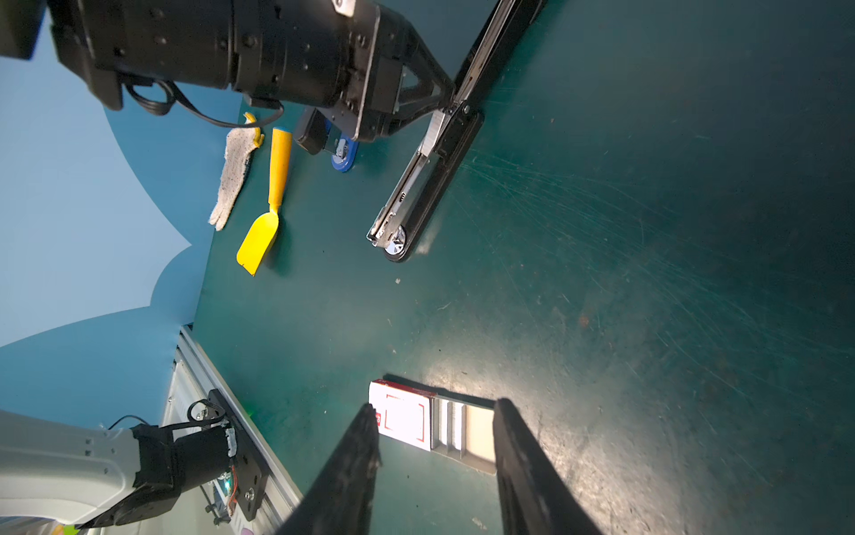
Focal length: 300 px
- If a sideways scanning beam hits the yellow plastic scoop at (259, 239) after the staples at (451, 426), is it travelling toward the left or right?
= left
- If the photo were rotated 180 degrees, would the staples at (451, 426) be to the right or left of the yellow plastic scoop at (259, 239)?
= left
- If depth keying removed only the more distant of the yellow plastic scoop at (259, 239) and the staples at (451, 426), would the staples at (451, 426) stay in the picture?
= yes
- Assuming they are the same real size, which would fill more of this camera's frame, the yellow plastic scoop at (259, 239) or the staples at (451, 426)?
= the staples
